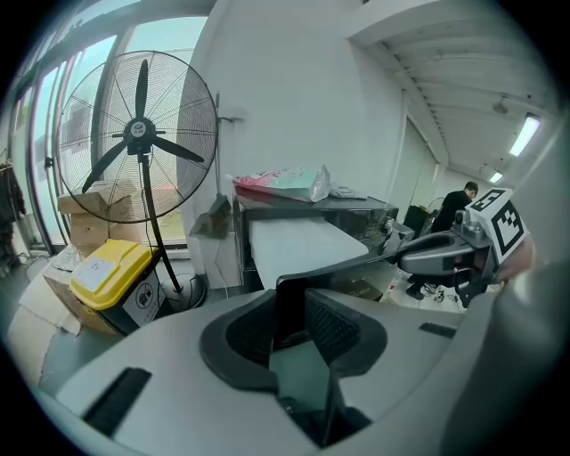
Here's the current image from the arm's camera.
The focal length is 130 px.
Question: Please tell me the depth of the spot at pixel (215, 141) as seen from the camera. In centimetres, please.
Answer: About 58.4 centimetres.

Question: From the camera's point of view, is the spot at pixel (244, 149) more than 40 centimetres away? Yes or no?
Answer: Yes.

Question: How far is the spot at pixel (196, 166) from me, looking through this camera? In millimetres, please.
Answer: About 578 millimetres.

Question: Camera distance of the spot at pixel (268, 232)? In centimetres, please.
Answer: About 22.3 centimetres.

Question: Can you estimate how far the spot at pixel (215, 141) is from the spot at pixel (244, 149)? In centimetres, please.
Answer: About 21.5 centimetres.

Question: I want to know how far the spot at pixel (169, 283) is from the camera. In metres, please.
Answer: About 0.795 metres.

